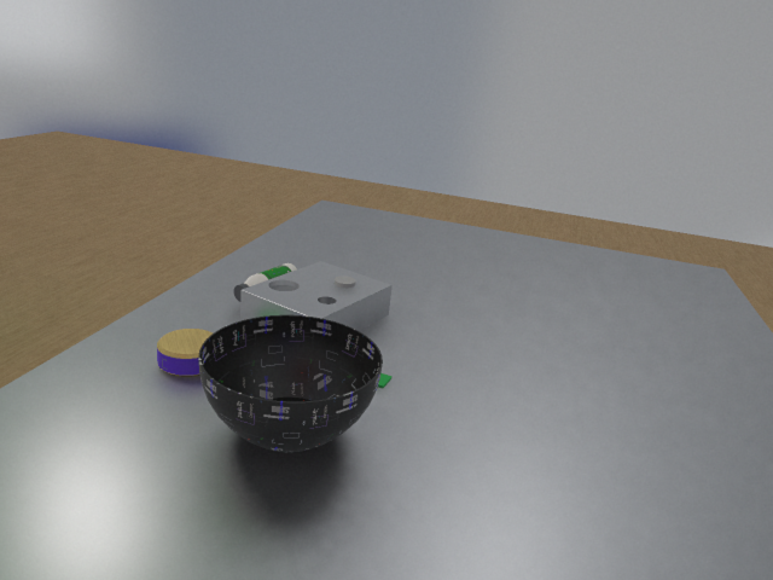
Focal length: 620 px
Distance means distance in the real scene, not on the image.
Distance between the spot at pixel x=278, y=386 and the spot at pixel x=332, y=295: 234 mm
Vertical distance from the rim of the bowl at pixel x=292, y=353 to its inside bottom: 95 mm
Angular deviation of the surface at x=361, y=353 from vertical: 10 degrees
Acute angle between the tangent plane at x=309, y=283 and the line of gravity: 90 degrees
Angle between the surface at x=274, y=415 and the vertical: 6 degrees
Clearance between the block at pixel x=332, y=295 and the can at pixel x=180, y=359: 101 mm
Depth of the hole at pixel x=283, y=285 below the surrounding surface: 9 mm
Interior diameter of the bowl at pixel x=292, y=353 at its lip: 206 mm
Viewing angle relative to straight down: 68 degrees
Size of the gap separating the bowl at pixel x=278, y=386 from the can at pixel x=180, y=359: 70 mm
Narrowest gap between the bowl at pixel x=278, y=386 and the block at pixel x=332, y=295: 89 mm
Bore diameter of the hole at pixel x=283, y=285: 50 mm
